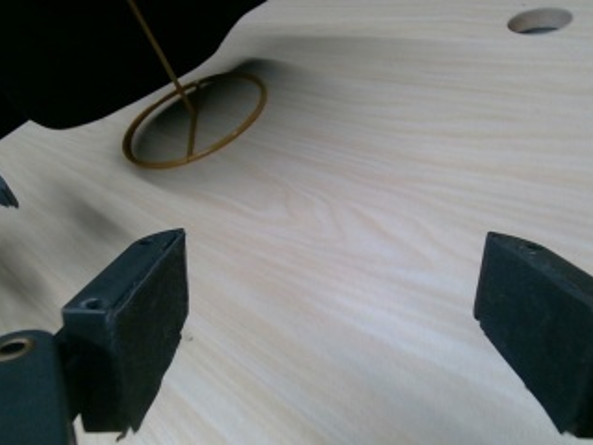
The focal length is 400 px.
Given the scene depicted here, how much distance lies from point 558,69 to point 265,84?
0.262 meters

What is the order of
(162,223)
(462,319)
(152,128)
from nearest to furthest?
(462,319) < (162,223) < (152,128)

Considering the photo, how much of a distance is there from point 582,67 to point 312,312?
27.1 centimetres

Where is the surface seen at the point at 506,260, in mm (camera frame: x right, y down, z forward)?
(46, 8, 88)

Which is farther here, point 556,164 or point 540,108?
point 540,108

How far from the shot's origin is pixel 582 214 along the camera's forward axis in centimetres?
21.9

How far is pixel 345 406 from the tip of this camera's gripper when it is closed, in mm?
112

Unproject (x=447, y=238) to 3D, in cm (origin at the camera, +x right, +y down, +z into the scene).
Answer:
(8.7, 0.9, 23.4)

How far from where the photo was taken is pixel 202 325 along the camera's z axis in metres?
0.244

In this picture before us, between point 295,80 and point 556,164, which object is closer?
point 556,164

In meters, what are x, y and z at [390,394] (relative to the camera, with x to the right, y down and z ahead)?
(0.043, 0.080, 0.187)

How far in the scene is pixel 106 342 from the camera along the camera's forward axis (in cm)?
6.3

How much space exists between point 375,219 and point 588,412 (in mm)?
194

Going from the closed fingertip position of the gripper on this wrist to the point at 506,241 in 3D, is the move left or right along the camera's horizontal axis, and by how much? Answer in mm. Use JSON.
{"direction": "right", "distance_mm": 39}

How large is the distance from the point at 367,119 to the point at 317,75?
105 mm

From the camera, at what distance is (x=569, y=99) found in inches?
11.01

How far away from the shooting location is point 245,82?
0.445 m

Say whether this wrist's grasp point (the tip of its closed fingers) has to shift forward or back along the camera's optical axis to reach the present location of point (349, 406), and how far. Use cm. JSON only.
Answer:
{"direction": "forward", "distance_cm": 7.6}

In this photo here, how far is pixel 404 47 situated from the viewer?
393mm

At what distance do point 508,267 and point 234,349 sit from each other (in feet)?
0.566

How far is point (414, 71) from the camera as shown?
0.361 m

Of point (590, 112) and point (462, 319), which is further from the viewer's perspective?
point (590, 112)

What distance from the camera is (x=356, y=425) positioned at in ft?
0.598

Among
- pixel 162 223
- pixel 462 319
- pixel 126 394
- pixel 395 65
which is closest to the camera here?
pixel 126 394

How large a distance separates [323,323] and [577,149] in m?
0.190

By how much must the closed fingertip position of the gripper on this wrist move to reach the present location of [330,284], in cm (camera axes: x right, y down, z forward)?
(1.2, 3.0, 12.4)

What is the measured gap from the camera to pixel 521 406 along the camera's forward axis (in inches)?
6.63
